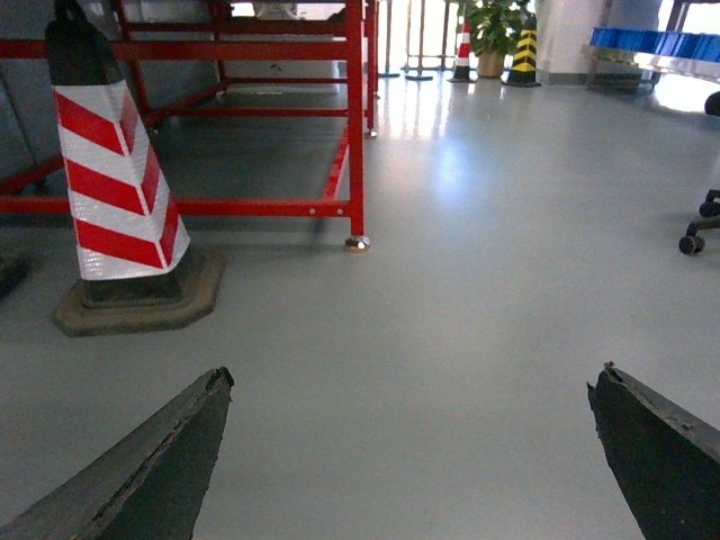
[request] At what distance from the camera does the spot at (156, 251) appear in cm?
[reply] I'd estimate 103.0 cm.
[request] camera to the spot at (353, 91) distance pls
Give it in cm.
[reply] Looks like 113.7 cm.
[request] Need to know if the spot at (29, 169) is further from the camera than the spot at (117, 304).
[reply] yes
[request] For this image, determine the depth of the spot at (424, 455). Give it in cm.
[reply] Somewhere near 76.2 cm.
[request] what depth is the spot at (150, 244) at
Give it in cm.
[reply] About 102.2 cm from the camera.
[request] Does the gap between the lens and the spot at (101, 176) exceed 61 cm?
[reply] yes
